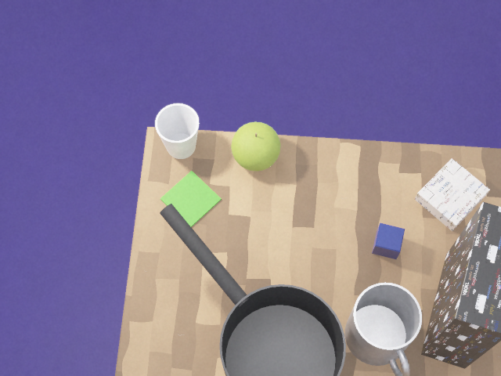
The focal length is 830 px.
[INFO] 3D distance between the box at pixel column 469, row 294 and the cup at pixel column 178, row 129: 0.54 m
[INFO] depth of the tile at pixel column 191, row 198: 1.30 m
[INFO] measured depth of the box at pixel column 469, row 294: 1.02 m
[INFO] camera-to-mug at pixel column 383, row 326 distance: 1.22 m
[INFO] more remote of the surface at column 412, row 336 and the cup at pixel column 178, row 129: The cup at pixel column 178, row 129
